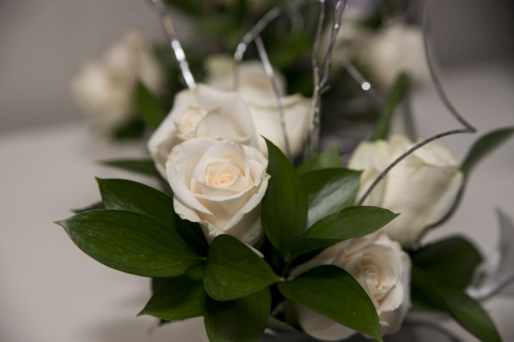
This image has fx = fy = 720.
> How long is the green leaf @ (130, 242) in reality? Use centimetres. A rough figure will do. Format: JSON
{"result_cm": 8}
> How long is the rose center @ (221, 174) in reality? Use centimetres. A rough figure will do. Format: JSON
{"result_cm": 2}
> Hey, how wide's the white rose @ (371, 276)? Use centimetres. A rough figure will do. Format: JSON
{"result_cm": 6}
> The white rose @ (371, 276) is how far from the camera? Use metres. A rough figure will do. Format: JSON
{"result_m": 0.40}
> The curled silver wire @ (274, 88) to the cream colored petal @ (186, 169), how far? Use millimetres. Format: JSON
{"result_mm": 102}
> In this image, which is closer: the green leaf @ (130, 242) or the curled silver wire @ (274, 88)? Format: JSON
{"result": "green leaf"}
